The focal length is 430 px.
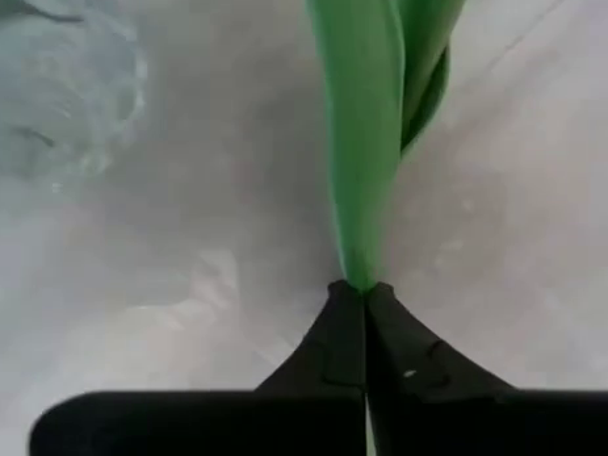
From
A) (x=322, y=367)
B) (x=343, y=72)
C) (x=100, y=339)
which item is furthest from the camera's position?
(x=100, y=339)

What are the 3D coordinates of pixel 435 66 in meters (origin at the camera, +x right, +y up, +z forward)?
(0.031, 0.038, 0.098)

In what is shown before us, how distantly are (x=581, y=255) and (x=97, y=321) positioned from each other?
134 millimetres

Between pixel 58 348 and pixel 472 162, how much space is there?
4.72 inches

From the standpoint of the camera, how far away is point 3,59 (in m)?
0.09

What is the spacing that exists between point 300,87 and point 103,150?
1.89 inches

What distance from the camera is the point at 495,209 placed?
11.1 centimetres

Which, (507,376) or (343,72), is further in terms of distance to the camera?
(507,376)

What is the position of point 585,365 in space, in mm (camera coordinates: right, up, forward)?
(88, -43, 129)

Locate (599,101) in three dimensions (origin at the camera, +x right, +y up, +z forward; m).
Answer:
(0.074, 0.032, 0.103)

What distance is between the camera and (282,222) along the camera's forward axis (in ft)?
0.36

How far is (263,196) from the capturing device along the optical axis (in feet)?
0.35

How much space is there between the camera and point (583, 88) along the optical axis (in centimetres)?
10.2

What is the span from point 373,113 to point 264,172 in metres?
0.03

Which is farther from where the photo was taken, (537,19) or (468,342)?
(468,342)

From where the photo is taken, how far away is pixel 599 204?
11.2 centimetres

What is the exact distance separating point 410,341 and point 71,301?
8.8cm

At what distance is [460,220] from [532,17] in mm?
50

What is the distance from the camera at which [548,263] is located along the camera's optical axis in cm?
11.7

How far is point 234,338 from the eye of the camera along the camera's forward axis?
11.8 cm

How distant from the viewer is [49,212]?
104 millimetres

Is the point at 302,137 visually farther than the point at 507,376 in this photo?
No

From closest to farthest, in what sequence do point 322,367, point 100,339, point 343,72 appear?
point 322,367 → point 343,72 → point 100,339
